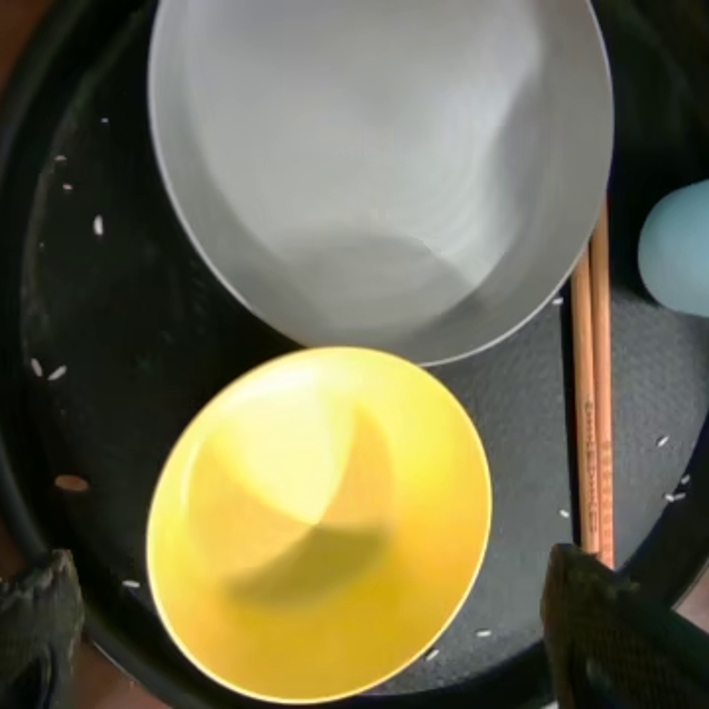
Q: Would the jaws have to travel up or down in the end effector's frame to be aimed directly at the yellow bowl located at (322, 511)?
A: Move the gripper down.
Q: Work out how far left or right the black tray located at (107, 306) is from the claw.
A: 7.3 centimetres left, more or less.
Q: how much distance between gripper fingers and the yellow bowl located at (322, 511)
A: 16.4 centimetres away.
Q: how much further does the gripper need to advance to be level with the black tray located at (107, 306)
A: Around 13.9 centimetres forward.
